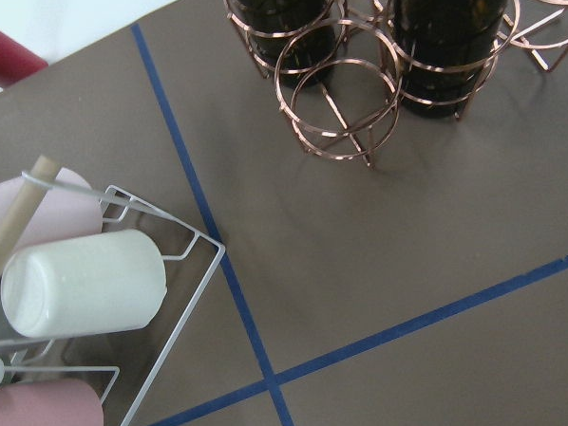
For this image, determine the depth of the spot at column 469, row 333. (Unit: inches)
Approx. 14.3 inches.
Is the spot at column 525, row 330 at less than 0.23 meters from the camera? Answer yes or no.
No.
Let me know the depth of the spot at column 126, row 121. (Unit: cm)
Approx. 45.8 centimeters.
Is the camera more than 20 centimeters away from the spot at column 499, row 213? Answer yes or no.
Yes.
